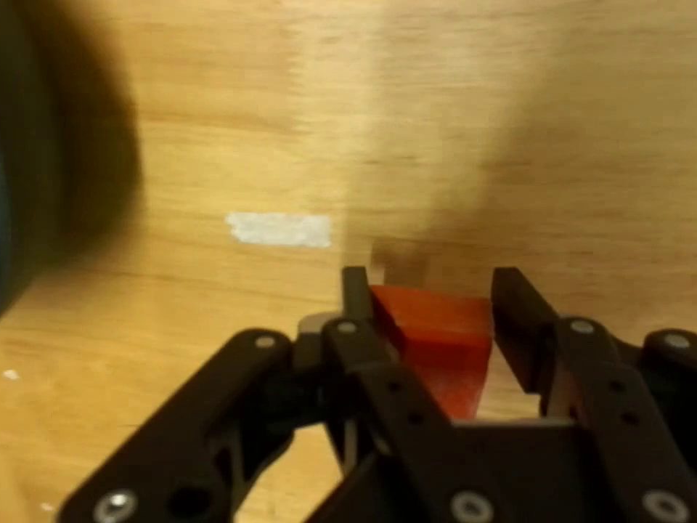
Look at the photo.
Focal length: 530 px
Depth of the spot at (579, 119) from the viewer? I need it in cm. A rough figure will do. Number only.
17
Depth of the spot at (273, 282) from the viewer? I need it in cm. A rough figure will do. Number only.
22
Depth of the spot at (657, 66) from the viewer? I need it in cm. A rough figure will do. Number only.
16
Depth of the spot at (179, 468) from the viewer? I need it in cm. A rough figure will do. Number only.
8
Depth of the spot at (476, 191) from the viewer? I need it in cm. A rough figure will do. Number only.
18
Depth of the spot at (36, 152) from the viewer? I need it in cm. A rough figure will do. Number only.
17
